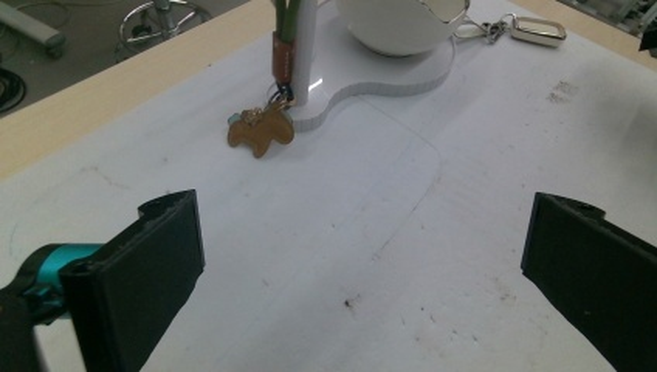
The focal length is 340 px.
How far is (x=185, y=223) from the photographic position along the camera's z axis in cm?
8.2

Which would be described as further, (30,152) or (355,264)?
(30,152)

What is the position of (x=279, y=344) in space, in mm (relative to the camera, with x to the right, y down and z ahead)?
(-30, 98, 208)

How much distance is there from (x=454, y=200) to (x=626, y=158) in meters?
0.204

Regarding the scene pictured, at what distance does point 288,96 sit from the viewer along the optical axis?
273 millimetres

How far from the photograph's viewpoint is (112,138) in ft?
0.898

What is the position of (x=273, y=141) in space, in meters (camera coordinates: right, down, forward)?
(-0.048, -0.038, 0.292)

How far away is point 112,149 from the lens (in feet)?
0.881

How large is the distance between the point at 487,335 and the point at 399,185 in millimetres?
126

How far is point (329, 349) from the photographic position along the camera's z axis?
210mm

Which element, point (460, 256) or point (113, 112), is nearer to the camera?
point (460, 256)

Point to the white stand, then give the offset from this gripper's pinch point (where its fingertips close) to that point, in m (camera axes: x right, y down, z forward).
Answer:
[364, 79], offset (0.026, -0.112, 0.216)

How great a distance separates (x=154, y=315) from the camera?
2.71 inches

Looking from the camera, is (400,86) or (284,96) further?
(400,86)

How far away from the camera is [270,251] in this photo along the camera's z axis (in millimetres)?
239

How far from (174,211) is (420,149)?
0.859 ft

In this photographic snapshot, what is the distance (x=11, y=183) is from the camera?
24.3 cm

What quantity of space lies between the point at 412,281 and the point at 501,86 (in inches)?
10.21
